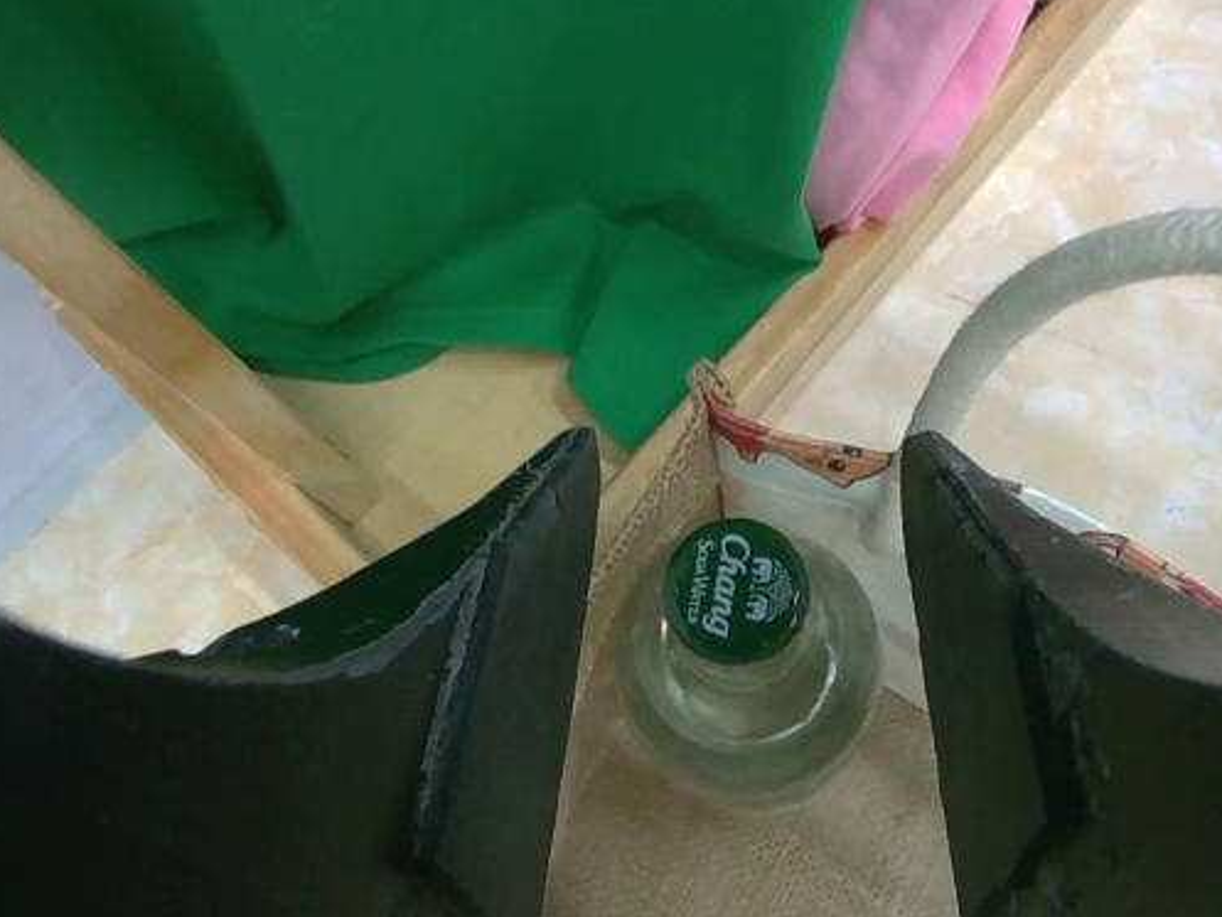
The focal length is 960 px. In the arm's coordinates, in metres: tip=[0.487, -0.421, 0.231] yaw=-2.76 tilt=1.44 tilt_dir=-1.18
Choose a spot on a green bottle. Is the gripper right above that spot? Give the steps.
Green bottle: at (751, 640)
Going straight down, the gripper lands at: (767, 534)
Error right in the picture ~ -0.003 m
Error up in the picture ~ -0.019 m
Picture right, in the arm's axes = (cos(yaw), sin(yaw)) = (cos(-2.76), sin(-2.76)) = (-0.928, -0.372)
Picture up, in the arm's axes = (-sin(yaw), cos(yaw)) = (0.372, -0.928)
Move = error right * picture right + error up * picture up = -0.003 * (-0.928, -0.372) + (-0.019) * (0.372, -0.928) = (-0.004, 0.019) m
Target = tip + move = (0.487, -0.421) + (-0.004, 0.019) = (0.483, -0.402) m
Length of the move = sqrt((-0.004)**2 + 0.019**2) = 0.019 m
Lined up (within 0.02 m)? 0.019 < 0.02, so yes
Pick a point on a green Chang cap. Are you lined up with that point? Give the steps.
Green Chang cap: at (736, 588)
Going straight down, the gripper lands at: (767, 534)
Error right in the picture ~ -0.006 m
Error up in the picture ~ -0.010 m
Picture right, in the arm's axes = (cos(yaw), sin(yaw)) = (cos(-2.76), sin(-2.76)) = (-0.928, -0.372)
Picture up, in the arm's axes = (-sin(yaw), cos(yaw)) = (0.372, -0.928)
Move = error right * picture right + error up * picture up = -0.006 * (-0.928, -0.372) + (-0.010) * (0.372, -0.928) = (0.002, 0.012) m
Target = tip + move = (0.487, -0.421) + (0.002, 0.012) = (0.489, -0.409) m
Length of the move = sqrt(0.002**2 + 0.012**2) = 0.012 m
Lined up (within 0.02 m)? 0.012 < 0.02, so yes
